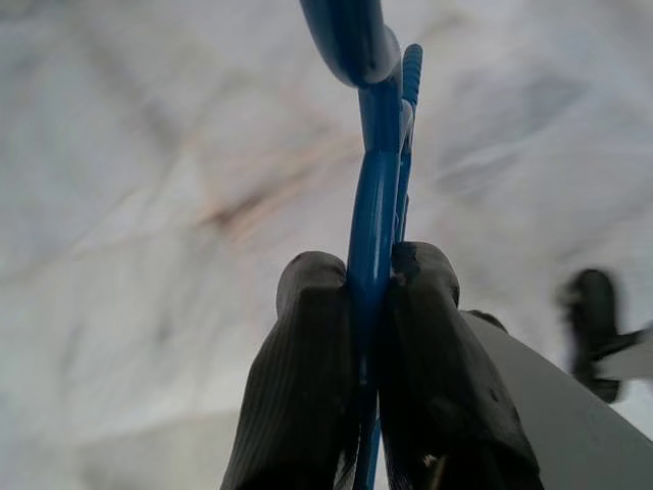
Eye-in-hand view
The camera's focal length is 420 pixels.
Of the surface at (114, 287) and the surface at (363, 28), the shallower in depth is the surface at (363, 28).
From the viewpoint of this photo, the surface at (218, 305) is 67 cm away.
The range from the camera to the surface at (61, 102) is 78 cm.
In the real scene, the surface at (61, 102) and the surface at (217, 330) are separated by 53 cm, point to point.
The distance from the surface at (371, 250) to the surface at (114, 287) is 76 cm.
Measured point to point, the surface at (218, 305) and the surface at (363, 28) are 65 cm apart.
